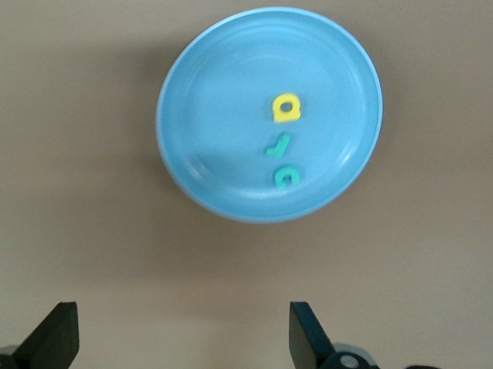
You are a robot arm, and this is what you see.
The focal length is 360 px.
### how far do I still have to push forward to be even with the blue plate at (270, 105)
173 mm

### Which way, and how far, should the hand shift sideways to be centered on the blue plate at (270, 105)?
right by 67 mm

### In the gripper's own coordinates, how far up or down is the blue plate at (270, 105) from its approach axis?
up by 110 mm

